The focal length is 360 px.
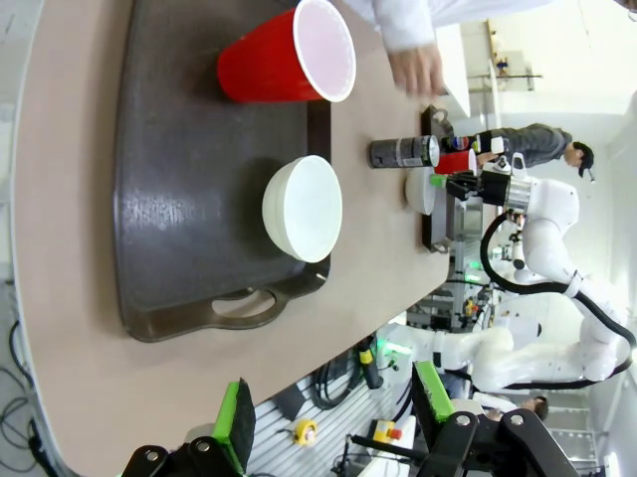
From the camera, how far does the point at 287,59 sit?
0.253 m

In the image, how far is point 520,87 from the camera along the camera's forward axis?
149.22 inches

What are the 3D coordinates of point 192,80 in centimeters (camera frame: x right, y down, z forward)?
(-11.5, -14.9, 29.4)

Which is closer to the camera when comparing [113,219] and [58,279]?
[58,279]

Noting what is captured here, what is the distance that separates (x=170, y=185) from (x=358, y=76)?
41.4cm

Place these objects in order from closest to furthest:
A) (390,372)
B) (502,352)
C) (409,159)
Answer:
(409,159)
(502,352)
(390,372)

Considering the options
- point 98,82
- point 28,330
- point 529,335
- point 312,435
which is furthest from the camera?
point 529,335

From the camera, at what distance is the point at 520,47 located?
11.790 ft

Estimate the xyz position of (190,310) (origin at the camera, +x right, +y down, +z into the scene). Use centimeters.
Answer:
(-11.4, 5.9, 30.4)

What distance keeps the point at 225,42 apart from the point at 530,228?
2.261ft

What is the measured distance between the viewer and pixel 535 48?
346.5 centimetres

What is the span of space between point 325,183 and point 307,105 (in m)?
0.126

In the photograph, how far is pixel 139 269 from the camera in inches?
10.50

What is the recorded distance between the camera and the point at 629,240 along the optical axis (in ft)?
10.027

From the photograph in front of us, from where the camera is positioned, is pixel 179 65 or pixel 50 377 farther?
pixel 179 65

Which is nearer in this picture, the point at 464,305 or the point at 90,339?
the point at 90,339

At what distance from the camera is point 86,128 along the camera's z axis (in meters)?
0.216

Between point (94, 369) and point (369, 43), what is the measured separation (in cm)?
65.6

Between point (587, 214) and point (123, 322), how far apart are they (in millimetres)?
4836

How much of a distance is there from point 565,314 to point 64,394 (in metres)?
4.465

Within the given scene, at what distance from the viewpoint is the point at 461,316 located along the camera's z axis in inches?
98.49

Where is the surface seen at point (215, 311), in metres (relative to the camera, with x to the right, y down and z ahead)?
(-0.098, 0.064, 0.331)

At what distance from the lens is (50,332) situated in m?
0.200
